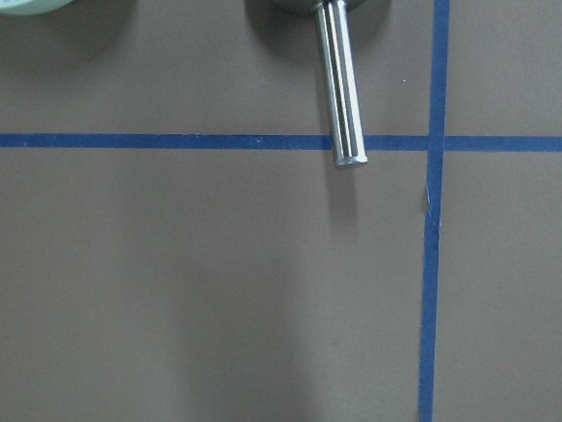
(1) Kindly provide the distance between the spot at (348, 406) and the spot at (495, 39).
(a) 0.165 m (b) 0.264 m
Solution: b
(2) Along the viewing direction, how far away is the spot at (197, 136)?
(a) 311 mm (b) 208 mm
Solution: a
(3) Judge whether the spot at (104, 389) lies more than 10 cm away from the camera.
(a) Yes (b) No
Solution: a
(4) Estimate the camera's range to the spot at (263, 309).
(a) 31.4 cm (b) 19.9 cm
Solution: a
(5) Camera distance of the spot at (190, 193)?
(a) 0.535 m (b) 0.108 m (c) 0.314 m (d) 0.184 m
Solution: c
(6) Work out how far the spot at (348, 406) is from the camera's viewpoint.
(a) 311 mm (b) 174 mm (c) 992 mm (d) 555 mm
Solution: a
